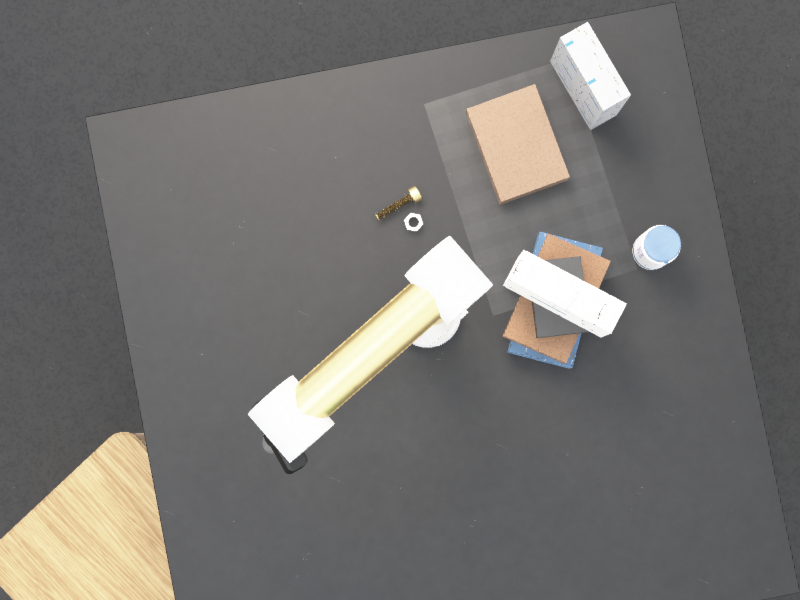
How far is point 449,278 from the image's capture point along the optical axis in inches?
107.15

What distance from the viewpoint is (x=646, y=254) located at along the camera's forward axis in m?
3.200

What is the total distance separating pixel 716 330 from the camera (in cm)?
332.4

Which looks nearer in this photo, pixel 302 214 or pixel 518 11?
pixel 302 214

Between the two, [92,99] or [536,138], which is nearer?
[536,138]

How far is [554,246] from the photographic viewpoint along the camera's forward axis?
323.3 cm

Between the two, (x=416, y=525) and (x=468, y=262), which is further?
(x=416, y=525)

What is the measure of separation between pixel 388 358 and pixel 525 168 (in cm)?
67.2

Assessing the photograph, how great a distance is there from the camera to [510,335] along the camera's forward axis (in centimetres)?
322.2

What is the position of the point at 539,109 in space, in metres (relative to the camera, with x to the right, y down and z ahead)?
(0.264, -0.361, 3.302)

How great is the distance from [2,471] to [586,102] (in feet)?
5.721

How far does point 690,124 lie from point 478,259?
0.484 m

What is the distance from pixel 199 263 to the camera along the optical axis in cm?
333.1

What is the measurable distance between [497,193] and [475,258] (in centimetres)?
13.3

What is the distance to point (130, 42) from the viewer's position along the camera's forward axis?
419.5cm

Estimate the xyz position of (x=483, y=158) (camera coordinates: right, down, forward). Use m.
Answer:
(0.159, -0.270, 3.323)

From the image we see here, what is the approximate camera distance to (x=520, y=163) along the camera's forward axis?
3.295 metres
